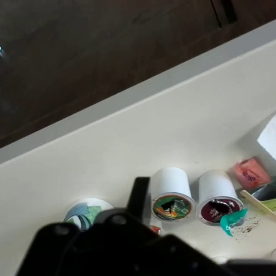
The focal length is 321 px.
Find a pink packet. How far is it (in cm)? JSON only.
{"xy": [251, 172], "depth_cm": 35.2}
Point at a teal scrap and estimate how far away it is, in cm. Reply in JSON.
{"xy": [233, 221], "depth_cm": 34.1}
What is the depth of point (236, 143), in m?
0.333
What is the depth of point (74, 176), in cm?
35.9
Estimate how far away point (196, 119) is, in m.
0.313
